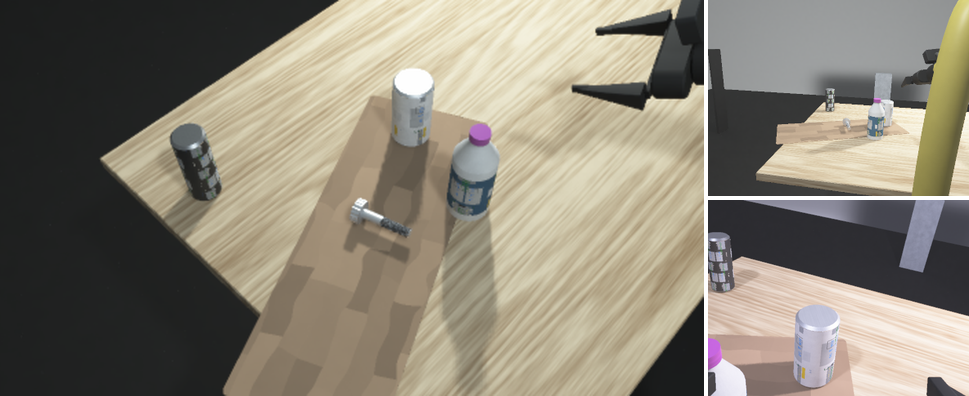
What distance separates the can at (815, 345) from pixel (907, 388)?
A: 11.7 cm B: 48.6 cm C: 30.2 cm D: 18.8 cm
D
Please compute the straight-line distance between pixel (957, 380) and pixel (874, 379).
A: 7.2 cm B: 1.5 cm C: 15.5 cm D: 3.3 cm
C
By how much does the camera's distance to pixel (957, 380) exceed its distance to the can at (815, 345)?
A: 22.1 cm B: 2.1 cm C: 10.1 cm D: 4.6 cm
C
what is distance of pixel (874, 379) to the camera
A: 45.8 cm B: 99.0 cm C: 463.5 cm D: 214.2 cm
A
